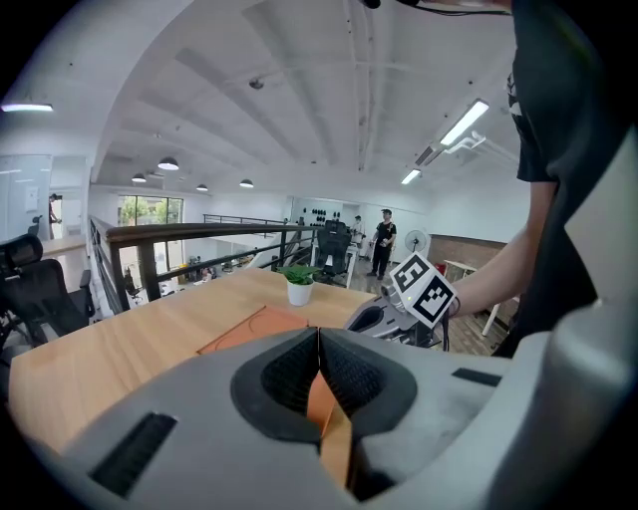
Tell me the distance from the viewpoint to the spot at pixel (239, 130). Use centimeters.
323.7 centimeters
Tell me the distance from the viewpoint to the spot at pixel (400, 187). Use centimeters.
492.5 centimeters
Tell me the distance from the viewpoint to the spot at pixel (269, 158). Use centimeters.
502.9 centimeters
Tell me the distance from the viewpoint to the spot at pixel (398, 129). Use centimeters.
257.3 centimeters
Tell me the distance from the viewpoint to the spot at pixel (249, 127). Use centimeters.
311.6 centimeters
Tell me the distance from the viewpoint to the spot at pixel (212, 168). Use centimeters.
517.0 centimeters
